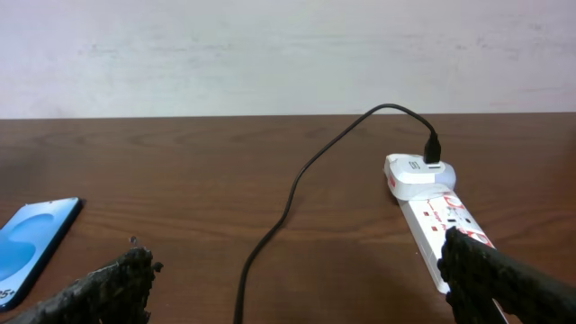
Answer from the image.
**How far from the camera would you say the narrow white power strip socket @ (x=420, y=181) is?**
approx. 32.0 cm

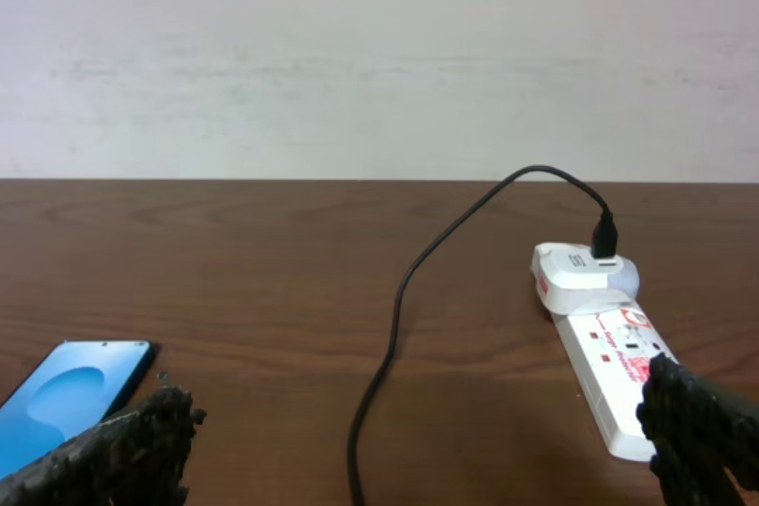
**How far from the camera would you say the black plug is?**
approx. 33.3 cm

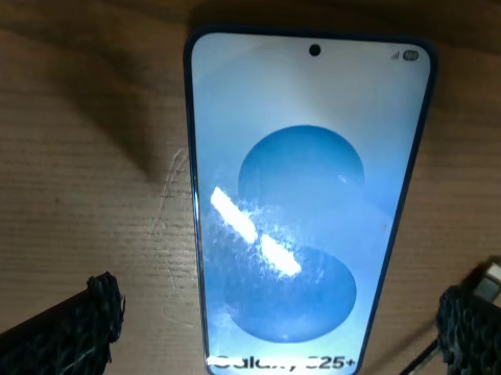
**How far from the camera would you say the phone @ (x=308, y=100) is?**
approx. 10.4 cm

